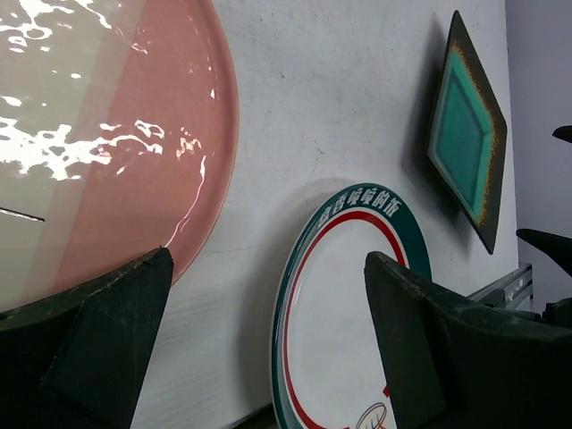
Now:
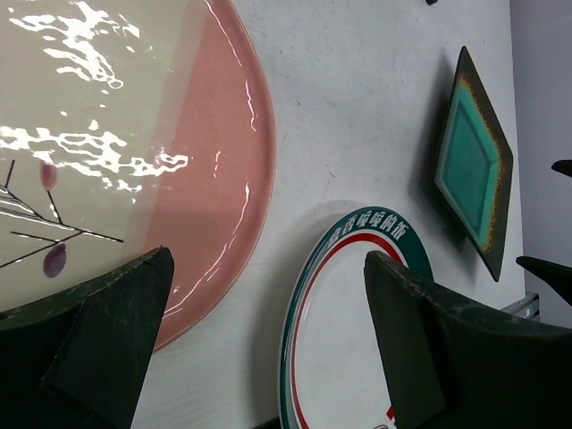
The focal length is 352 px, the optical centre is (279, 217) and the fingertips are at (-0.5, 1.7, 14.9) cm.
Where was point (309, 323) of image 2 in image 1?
[301, 302]
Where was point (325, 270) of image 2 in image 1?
[317, 250]
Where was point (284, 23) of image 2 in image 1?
out of view
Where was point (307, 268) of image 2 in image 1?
[296, 249]
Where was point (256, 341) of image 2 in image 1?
[244, 327]
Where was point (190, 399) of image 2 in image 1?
[178, 390]
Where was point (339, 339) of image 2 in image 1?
[333, 317]
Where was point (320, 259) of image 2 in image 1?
[310, 240]
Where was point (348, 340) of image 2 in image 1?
[343, 318]
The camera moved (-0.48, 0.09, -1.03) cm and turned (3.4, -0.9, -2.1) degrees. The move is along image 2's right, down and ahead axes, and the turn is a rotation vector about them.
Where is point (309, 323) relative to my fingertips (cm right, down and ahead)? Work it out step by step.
Match in image 1: (301, 302)
Lens distortion: small
With the camera's turn undone = (301, 302) rotated by (-3.4, 0.9, 2.1) degrees = (303, 325)
Parallax in x = 303 - 309 = -6 px, too small to triangulate
Estimated depth: about 22.7 cm
Right of the camera = (x - centre x) * depth / focal length = (309 - 279) * 22.7 / 352 = 1.9 cm
Down from the camera = (y - centre y) * depth / focal length = (323 - 217) * 22.7 / 352 = 6.8 cm
Offset = (right, down, depth) - fingertips = (1.9, 6.8, 22.7) - (-0.5, 1.7, 14.9) = (2.4, 5.1, 7.8) cm
Between the fingers? no
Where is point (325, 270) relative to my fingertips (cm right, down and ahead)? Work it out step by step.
Match in image 1: (317, 250)
Lens distortion: small
With the camera's turn undone = (317, 250) rotated by (-3.4, 0.9, 2.1) degrees = (321, 273)
Parallax in x = 321 - 325 = -4 px, too small to triangulate
Estimated depth: about 23.6 cm
Right of the camera = (x - centre x) * depth / focal length = (325 - 279) * 23.6 / 352 = 3.1 cm
Down from the camera = (y - centre y) * depth / focal length = (270 - 217) * 23.6 / 352 = 3.6 cm
Offset = (right, down, depth) - fingertips = (3.1, 3.6, 23.6) - (-0.5, 1.7, 14.9) = (3.6, 1.9, 8.7) cm
Between the fingers? no
